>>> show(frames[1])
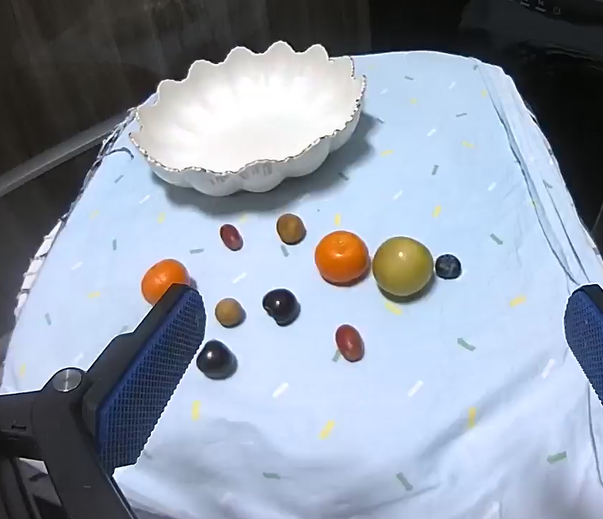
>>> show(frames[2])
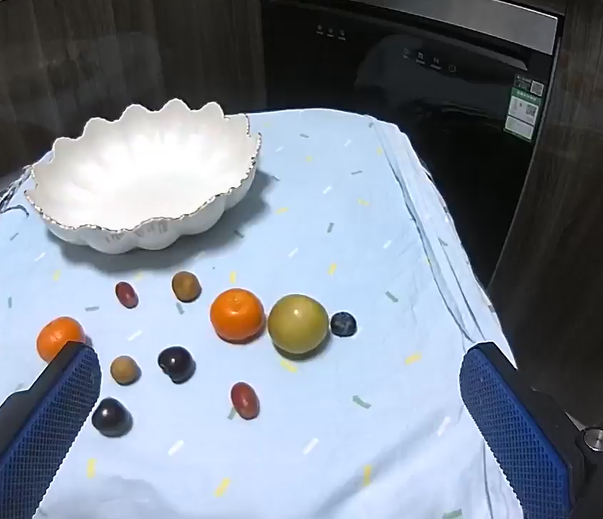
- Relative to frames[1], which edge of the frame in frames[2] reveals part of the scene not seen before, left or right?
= right
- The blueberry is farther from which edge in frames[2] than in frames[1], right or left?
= right
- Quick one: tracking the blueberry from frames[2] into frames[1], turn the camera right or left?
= right
